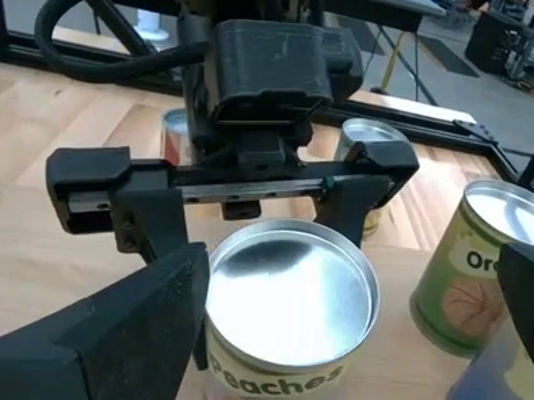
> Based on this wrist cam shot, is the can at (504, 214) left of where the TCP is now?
No.
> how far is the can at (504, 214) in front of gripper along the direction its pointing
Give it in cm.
About 14.5 cm.
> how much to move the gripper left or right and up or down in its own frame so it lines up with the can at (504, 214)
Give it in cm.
Right by 10.0 cm, then down by 5.5 cm.
